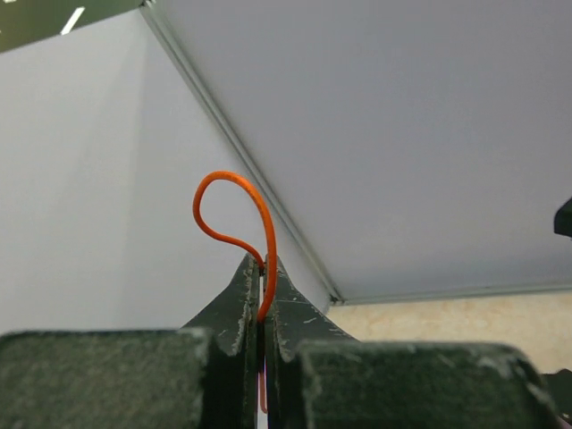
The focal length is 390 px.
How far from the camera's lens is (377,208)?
96.1 cm

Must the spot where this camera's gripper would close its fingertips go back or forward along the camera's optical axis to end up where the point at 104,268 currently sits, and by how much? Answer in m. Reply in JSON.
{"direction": "forward", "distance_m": 0.559}

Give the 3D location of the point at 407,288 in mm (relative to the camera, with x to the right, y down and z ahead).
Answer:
(327, 201, 1070)

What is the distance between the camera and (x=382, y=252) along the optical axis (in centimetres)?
103.8

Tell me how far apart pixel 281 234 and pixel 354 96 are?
0.44m

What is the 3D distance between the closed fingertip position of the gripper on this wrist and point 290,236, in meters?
0.98

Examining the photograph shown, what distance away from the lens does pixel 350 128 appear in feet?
2.84

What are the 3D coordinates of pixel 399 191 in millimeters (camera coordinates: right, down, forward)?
(261, -53, 907)

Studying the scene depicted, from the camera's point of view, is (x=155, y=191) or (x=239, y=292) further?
(x=155, y=191)

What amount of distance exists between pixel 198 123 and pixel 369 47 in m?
0.45

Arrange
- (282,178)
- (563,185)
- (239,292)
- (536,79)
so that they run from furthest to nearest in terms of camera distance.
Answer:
(282,178) > (563,185) > (536,79) > (239,292)

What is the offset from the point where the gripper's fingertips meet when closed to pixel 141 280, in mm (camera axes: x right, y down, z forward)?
(-282, 113, 611)

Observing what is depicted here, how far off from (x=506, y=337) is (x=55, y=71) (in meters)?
1.02

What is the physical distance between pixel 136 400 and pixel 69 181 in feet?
2.54

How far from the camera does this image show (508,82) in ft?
2.25

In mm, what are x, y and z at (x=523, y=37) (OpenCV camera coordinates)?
(380, -285, 637)

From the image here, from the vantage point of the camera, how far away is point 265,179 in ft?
3.50

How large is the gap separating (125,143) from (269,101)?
1.129ft

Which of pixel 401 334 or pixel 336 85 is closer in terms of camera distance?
pixel 336 85

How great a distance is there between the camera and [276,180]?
105.4 centimetres

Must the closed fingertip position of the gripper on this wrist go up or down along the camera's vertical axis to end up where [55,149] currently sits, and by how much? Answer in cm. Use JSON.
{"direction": "up", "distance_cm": 14.0}

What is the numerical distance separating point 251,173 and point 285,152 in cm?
12.9

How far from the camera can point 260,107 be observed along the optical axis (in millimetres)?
940

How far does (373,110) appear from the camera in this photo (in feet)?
2.69

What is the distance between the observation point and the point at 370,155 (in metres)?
0.89

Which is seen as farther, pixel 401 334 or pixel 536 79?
pixel 401 334

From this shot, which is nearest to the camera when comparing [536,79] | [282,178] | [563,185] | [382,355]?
[382,355]
